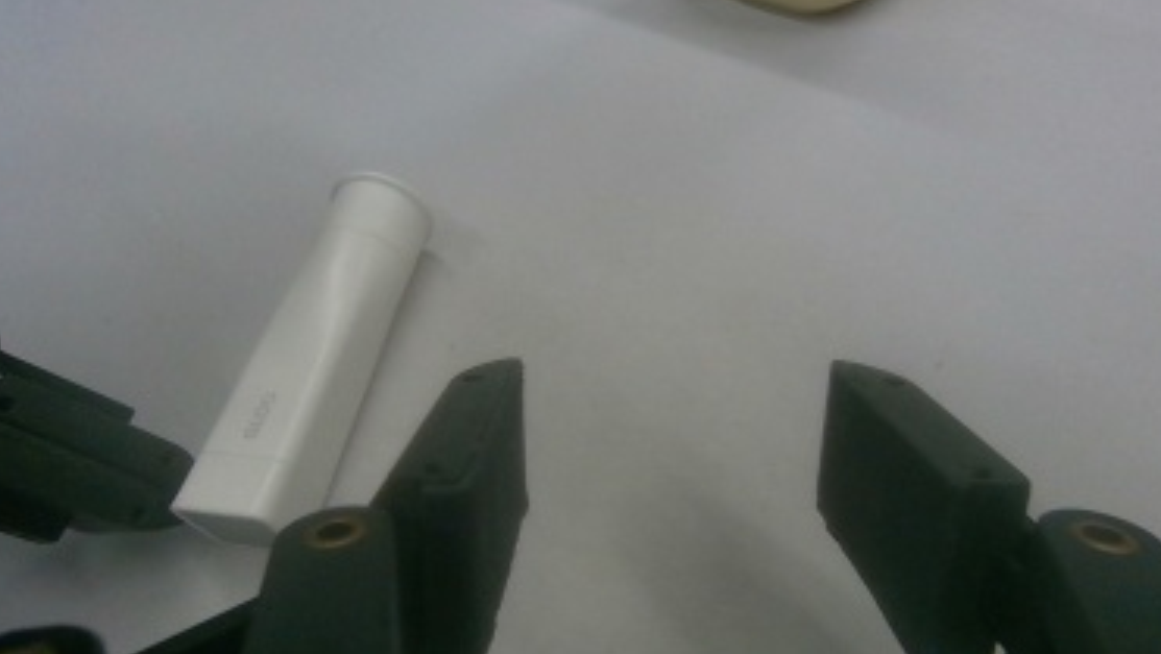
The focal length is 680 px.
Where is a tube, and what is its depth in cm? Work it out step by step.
Pixel: (308, 383)
Edge pixels: (229, 541), (410, 194)
Apparent span = √((410 - 229)² + (541 - 194)²) = 391 px
True span ≈ 8.9 cm
Depth = focal length × true span / apparent span = 680 × 8.9 / 391 = 15.5 cm
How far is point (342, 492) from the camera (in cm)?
14.7
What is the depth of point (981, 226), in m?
0.176
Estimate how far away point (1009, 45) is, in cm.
22.2
